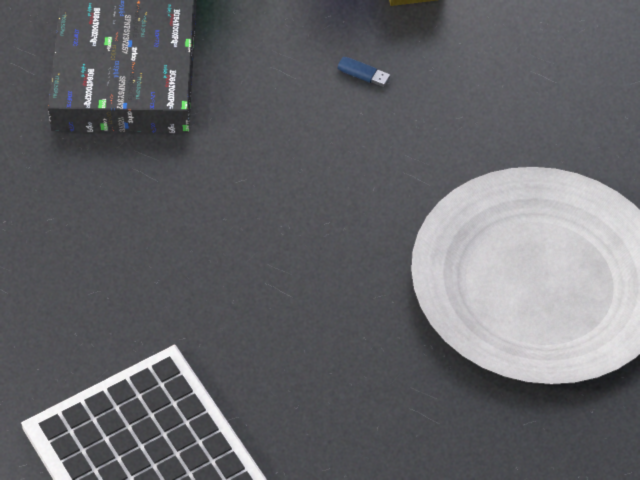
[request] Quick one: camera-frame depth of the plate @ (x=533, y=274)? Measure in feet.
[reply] 4.7 feet
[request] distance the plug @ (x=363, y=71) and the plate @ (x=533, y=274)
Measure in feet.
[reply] 0.8 feet
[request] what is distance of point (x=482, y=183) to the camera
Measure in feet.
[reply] 4.8 feet
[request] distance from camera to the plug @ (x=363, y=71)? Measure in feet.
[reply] 5.1 feet
